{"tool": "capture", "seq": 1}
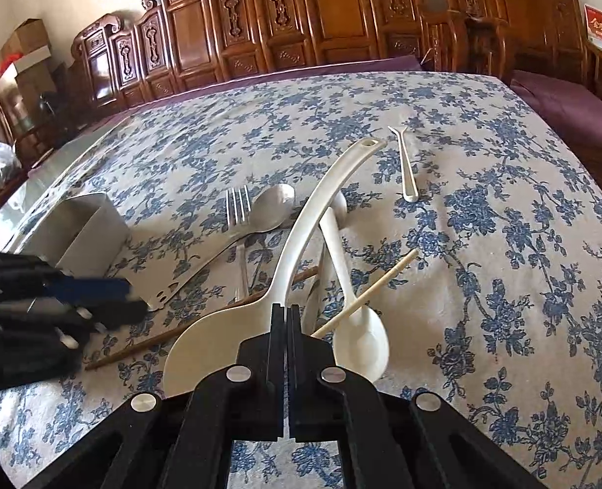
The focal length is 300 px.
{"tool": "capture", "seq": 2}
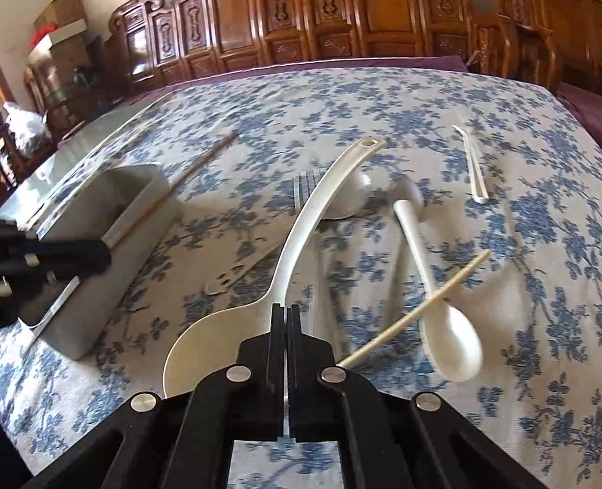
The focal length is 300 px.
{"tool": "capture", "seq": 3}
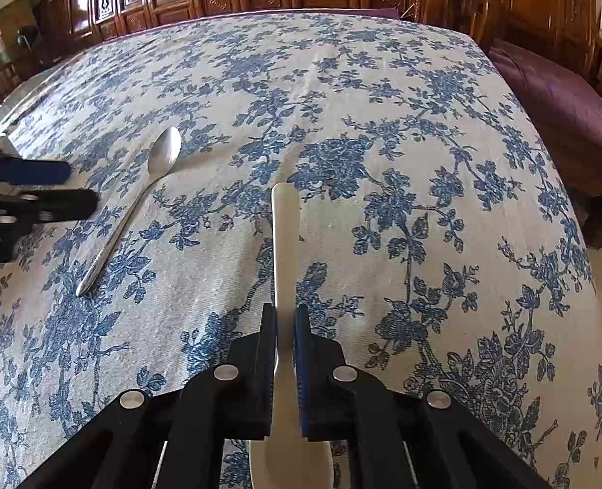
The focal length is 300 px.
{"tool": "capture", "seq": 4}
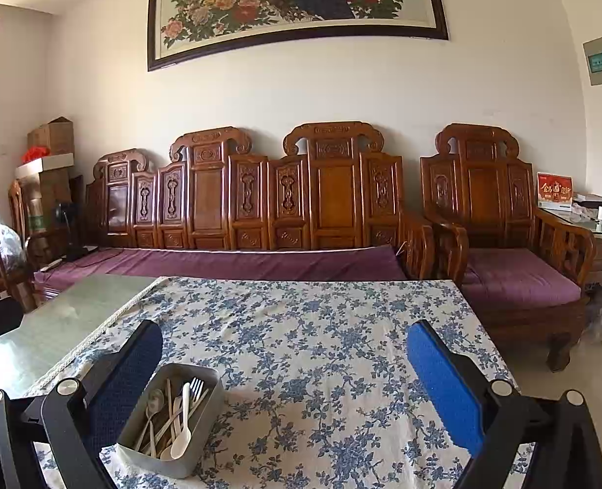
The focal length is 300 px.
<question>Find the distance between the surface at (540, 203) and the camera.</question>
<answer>131.2 centimetres, roughly.</answer>
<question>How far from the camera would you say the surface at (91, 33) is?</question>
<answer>Approximately 148.2 centimetres.</answer>
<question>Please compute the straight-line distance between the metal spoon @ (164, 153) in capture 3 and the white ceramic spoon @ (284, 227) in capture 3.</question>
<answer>That's roughly 12.7 centimetres.</answer>
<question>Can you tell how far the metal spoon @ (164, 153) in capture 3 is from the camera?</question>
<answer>Estimated at 20.7 centimetres.</answer>
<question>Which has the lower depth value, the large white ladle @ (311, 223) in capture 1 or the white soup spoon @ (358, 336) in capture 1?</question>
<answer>I'd say the large white ladle.</answer>
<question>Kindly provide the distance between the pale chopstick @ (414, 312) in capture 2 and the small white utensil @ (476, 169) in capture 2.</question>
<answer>I get 18.0 centimetres.</answer>
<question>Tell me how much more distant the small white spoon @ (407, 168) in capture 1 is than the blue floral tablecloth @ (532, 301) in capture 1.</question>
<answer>by 12.4 centimetres</answer>
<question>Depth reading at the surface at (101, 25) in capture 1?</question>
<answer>112.2 centimetres or so.</answer>
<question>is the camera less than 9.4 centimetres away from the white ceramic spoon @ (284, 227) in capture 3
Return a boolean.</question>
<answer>false</answer>
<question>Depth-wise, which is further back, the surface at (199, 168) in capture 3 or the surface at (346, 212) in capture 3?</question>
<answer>The surface at (199, 168) in capture 3 is further.</answer>
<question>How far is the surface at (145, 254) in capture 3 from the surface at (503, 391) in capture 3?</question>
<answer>21.0 centimetres or so.</answer>
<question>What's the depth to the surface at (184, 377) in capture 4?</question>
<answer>It's roughly 49.9 centimetres from the lens.</answer>
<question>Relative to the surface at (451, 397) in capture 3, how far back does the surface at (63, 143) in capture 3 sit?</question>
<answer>Estimated 19.5 centimetres.</answer>
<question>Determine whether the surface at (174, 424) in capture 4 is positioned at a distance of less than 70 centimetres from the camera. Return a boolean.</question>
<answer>true</answer>
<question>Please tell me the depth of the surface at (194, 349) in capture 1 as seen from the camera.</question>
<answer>Depth: 12.9 centimetres.</answer>
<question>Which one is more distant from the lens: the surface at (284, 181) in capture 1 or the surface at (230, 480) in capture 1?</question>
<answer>The surface at (284, 181) in capture 1 is further away.</answer>
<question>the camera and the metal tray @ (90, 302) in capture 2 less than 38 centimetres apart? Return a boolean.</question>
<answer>true</answer>
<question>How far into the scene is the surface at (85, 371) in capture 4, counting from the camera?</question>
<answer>Maybe 49.9 centimetres.</answer>
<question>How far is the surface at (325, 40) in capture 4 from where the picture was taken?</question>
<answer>That's 137.3 centimetres.</answer>
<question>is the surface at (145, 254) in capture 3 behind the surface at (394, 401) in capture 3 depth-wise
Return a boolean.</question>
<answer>true</answer>
